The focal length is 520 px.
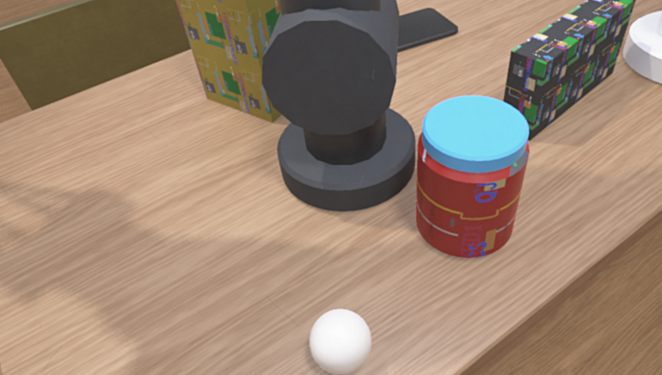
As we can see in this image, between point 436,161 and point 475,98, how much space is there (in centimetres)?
6.5

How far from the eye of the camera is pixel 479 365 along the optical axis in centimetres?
37.3

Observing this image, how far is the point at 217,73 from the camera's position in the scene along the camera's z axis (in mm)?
582

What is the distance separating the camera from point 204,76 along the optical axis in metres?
0.601

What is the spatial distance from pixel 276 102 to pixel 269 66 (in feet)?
0.106

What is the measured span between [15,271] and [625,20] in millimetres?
637

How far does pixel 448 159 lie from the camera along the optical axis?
35.6 centimetres

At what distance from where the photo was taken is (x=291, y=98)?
15.77 inches

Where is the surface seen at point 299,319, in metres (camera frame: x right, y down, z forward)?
(-0.024, 0.101, 0.398)

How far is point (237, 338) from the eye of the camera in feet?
1.286

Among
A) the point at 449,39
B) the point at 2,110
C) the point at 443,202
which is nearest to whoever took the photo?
the point at 443,202

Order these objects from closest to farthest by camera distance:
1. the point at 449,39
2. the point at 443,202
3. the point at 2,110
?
1. the point at 443,202
2. the point at 449,39
3. the point at 2,110

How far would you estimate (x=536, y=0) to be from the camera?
2.383ft

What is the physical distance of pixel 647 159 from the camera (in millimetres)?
481

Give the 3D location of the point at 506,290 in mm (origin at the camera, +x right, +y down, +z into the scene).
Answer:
(136, 79, 397)

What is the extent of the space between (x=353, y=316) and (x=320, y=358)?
1.38 inches

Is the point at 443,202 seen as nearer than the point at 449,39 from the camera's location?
Yes

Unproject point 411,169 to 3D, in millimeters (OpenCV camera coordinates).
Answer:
(75, -17, 481)

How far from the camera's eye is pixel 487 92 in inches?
22.91

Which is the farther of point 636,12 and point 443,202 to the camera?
point 636,12

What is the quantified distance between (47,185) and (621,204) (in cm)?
55.4

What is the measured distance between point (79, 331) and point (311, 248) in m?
0.193
